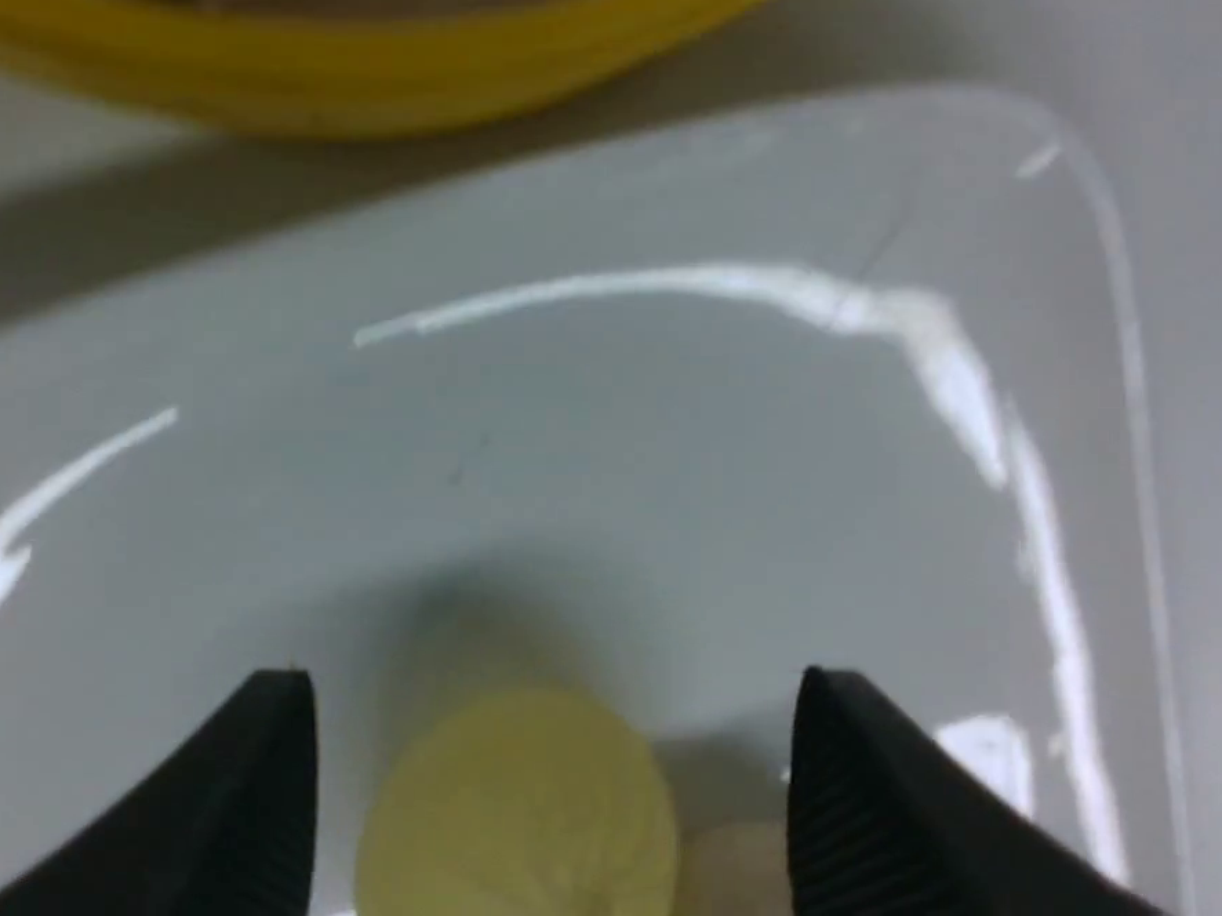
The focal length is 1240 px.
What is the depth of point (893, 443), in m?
0.218
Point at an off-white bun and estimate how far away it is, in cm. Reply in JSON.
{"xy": [731, 868], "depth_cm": 21.4}
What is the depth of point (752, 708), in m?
0.227
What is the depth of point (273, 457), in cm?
20.4
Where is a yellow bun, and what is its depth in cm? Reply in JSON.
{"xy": [517, 821], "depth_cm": 18.7}
